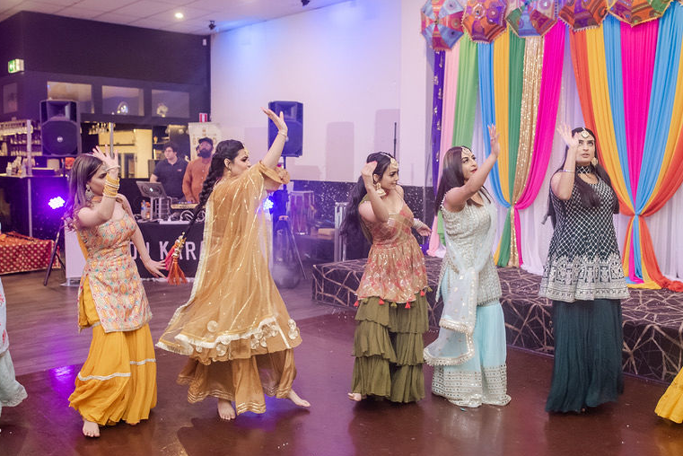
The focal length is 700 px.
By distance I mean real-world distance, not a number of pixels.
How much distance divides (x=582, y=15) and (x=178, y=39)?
6.91 m

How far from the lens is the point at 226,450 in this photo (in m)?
3.39

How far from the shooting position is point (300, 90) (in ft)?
31.2

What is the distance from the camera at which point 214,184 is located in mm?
3747

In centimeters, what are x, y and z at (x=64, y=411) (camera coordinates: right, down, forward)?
(-152, 101, 392)

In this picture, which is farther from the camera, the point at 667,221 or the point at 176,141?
the point at 176,141

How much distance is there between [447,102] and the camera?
734cm

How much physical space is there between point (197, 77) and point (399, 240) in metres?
8.13

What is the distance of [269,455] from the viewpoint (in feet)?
10.9

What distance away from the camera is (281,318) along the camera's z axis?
148 inches

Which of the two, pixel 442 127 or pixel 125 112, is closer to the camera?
pixel 442 127

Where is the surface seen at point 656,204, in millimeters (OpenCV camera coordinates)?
(2600, -197, 5727)

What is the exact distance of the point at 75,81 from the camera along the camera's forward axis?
1005 cm

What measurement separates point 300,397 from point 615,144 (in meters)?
3.59

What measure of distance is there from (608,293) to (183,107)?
28.5 feet

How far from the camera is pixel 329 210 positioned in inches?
360

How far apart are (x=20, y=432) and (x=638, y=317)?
3.78 meters

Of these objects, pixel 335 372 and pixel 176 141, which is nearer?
pixel 335 372

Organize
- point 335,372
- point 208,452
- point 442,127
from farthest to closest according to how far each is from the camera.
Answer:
point 442,127 > point 335,372 > point 208,452

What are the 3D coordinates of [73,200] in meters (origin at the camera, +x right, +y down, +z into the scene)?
(-1.40, -0.14, 3.71)

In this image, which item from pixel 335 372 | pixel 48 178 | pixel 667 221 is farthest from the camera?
pixel 48 178

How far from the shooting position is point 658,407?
372 cm

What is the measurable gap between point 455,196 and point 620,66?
2.97 metres
